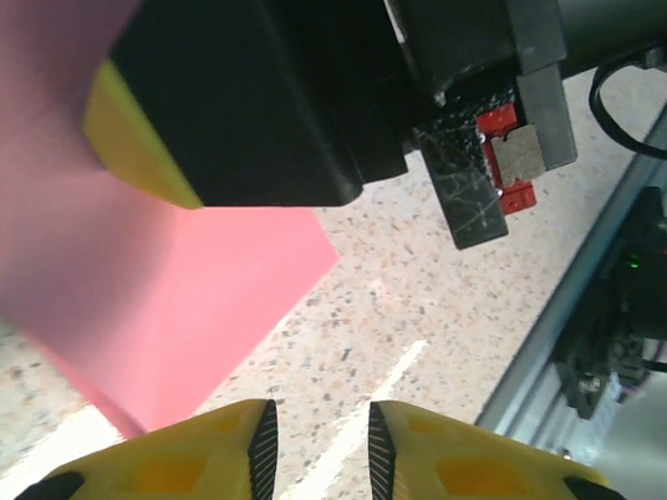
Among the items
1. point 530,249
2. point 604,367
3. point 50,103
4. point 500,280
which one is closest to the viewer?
point 50,103

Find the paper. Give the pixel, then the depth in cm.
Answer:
[166,284], 14.2 cm

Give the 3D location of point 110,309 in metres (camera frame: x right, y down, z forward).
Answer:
(-0.062, 0.016, 0.132)

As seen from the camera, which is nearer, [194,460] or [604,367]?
[194,460]

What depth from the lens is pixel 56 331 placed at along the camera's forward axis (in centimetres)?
12.3

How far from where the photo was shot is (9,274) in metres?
0.115

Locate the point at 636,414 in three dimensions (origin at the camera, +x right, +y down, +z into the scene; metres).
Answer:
(0.263, 0.143, 0.427)

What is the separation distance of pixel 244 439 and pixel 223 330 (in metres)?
0.088

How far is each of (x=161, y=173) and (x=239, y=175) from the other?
1.8cm

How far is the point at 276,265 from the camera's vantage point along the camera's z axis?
0.168 m

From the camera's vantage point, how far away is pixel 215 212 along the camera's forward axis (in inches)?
5.96

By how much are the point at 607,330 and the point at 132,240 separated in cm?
33.2

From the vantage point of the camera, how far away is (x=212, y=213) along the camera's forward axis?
151 mm

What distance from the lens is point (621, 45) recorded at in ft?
0.290

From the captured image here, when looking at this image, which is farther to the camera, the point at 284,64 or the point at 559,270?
the point at 559,270

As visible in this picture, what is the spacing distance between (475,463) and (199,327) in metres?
0.102

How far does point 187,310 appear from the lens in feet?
0.483

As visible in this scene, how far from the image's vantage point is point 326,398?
0.617ft
